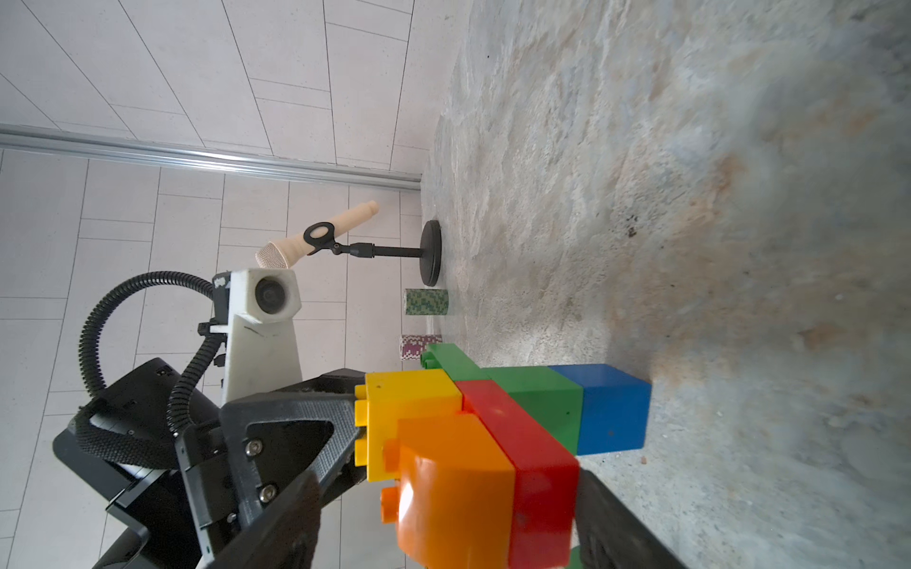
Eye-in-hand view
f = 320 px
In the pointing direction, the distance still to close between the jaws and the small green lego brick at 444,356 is 8.4 cm.
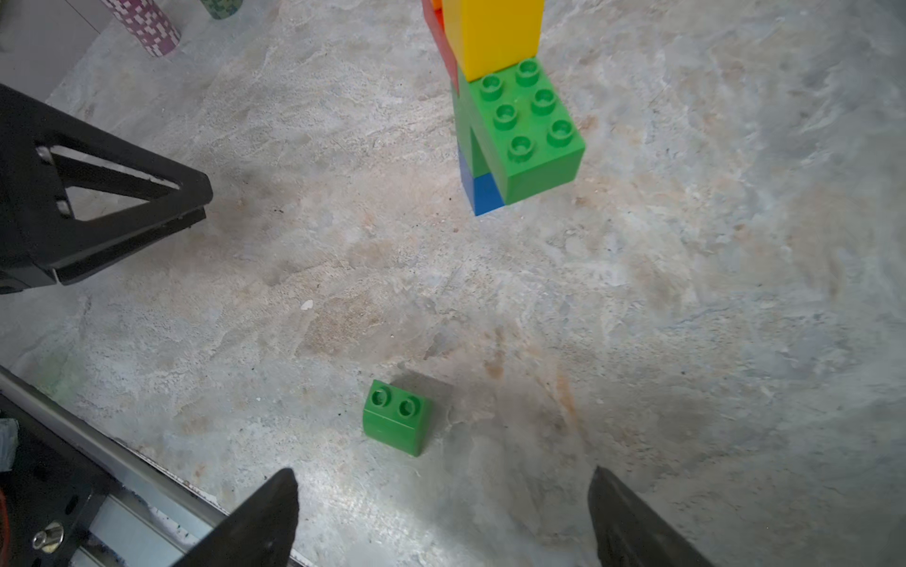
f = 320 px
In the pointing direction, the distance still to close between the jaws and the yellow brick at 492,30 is 9.1 cm.
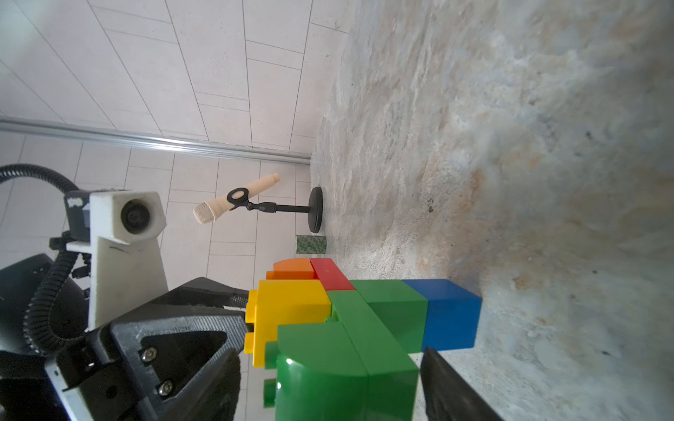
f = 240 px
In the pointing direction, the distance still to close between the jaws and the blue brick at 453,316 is 4.5 cm.
